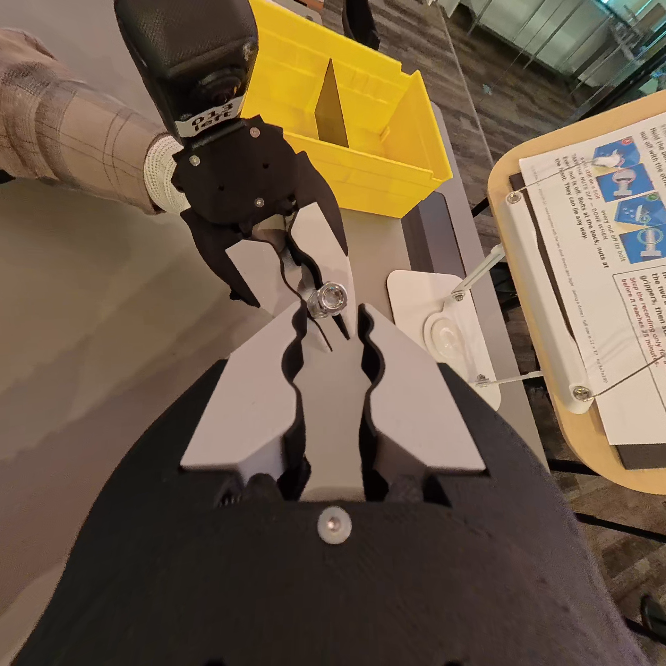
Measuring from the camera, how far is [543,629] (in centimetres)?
3.9

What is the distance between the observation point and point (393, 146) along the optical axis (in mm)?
489

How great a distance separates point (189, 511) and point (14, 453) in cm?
27.6

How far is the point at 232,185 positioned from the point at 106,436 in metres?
0.23

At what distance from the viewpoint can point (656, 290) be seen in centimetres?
23.1

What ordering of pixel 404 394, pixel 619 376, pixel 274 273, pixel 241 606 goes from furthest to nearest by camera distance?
pixel 619 376, pixel 274 273, pixel 404 394, pixel 241 606

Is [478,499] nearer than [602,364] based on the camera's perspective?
Yes

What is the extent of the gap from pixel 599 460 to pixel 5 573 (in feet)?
1.47

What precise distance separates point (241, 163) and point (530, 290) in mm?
262

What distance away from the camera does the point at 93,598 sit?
0.04 metres

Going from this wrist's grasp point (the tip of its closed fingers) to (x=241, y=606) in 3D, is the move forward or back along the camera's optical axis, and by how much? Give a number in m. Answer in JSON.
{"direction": "back", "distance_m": 0.112}

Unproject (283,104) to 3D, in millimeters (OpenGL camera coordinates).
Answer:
(-79, 365, -446)

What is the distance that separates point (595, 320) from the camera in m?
0.24

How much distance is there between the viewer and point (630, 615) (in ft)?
6.00

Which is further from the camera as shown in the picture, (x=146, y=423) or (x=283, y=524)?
(x=146, y=423)

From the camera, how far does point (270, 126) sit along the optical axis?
173 millimetres

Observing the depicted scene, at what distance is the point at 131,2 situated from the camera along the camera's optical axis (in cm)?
8.8

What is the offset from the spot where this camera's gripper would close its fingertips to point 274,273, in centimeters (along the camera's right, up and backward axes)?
(-3.8, 2.3, -2.7)

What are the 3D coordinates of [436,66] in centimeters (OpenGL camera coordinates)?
(117.3, 300.7, -315.6)

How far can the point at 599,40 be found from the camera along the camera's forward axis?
14.163 ft

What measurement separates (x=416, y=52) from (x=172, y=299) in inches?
167.74

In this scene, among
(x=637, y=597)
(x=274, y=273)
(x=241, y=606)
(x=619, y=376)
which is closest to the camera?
(x=241, y=606)

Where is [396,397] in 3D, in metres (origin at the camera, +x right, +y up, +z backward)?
(0.018, -0.019, -0.081)

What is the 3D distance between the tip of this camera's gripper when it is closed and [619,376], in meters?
0.25

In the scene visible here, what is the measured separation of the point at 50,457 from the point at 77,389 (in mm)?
54

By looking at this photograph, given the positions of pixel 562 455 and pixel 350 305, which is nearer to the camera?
pixel 350 305

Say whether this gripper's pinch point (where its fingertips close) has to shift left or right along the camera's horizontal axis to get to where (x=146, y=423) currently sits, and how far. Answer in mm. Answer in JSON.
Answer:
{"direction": "left", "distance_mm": 169}
